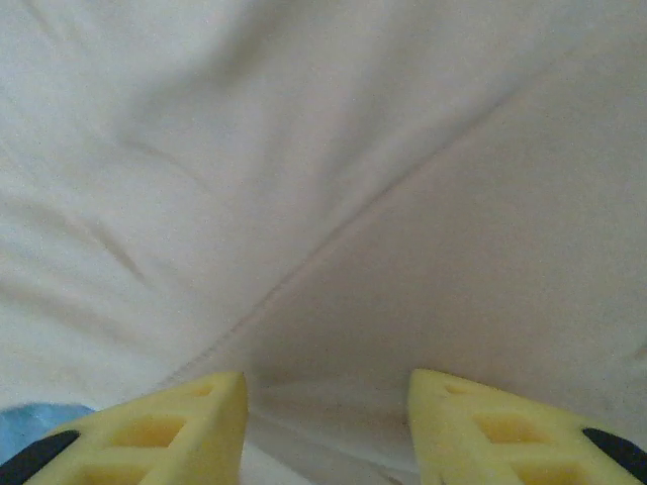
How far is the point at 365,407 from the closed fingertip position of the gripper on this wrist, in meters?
0.011

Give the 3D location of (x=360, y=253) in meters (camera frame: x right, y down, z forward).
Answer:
(0.007, 0.003, 0.085)

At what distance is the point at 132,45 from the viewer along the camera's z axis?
3.38 inches

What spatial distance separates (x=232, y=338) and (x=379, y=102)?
67 millimetres

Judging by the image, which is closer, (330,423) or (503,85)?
(503,85)

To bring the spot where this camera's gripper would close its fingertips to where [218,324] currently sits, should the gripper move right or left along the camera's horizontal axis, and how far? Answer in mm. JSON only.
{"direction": "left", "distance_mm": 28}

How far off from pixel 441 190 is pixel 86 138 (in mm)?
85

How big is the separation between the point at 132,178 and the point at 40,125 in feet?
0.094

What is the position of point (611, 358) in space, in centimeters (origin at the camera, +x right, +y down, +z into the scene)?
(5.6, 2.4, 7.8)

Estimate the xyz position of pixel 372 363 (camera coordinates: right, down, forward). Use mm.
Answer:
(10, 29, 92)

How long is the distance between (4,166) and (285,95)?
83 mm

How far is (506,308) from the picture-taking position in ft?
0.264

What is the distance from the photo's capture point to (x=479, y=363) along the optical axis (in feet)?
0.279

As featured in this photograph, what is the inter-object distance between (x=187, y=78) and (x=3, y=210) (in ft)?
0.234

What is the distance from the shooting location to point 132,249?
3.97 inches

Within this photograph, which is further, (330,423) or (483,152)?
(330,423)

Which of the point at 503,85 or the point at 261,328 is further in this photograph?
the point at 261,328

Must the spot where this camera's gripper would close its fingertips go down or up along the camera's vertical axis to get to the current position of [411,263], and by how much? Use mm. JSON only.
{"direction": "up", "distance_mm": 30}

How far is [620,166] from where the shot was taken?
0.225ft

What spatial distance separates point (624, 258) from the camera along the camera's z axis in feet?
0.237

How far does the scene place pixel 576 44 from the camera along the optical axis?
6.5 centimetres

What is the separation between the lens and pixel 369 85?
0.075 m

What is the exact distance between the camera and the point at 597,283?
7.4 centimetres

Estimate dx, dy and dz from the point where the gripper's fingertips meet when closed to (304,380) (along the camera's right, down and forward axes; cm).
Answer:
(-0.6, 0.0, 0.5)
